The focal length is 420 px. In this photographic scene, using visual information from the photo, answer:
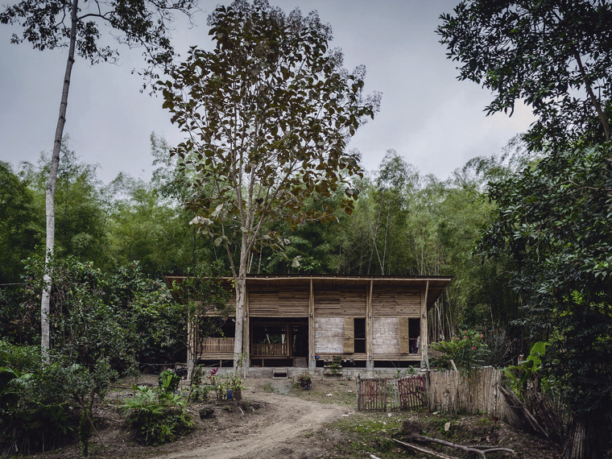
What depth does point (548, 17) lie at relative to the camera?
654 centimetres

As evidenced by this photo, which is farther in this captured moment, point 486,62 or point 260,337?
point 260,337

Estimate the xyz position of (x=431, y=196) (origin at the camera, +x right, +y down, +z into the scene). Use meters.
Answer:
(6.35, -1.69, 21.25)

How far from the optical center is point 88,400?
769 cm

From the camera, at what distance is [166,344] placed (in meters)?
9.68

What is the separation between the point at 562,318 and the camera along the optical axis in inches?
236

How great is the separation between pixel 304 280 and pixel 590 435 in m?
11.4

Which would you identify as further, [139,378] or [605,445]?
[139,378]

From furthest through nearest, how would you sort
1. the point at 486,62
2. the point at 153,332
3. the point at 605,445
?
the point at 153,332 → the point at 486,62 → the point at 605,445

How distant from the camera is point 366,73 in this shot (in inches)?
366

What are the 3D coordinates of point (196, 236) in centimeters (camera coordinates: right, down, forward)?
(-520, 32, 1984)

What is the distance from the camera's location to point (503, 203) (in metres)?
6.61

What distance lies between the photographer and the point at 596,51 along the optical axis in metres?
6.77

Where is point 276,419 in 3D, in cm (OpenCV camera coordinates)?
(-65, 418, 924)

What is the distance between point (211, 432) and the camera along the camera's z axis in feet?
25.8

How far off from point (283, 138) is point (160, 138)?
42.4 ft

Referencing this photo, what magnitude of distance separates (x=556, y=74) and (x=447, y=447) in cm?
630

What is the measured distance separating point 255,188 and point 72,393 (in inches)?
622

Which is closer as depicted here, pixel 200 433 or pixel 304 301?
pixel 200 433

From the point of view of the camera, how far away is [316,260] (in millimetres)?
19891

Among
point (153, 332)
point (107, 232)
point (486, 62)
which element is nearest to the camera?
point (486, 62)

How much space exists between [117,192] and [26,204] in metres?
7.46

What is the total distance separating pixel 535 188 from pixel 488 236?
135 centimetres
